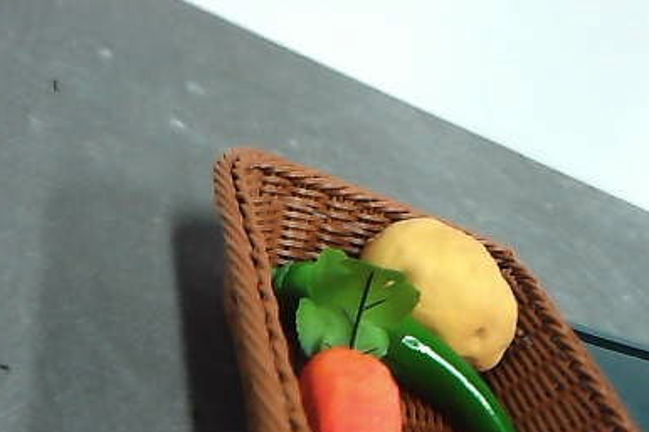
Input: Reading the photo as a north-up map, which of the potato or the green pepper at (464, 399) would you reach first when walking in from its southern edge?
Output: The green pepper
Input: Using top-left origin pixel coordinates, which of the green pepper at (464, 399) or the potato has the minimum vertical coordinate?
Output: The potato
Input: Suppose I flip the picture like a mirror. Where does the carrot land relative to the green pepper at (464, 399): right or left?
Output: Right
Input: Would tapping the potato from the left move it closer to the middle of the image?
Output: No
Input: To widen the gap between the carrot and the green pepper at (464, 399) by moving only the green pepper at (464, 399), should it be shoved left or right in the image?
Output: Right
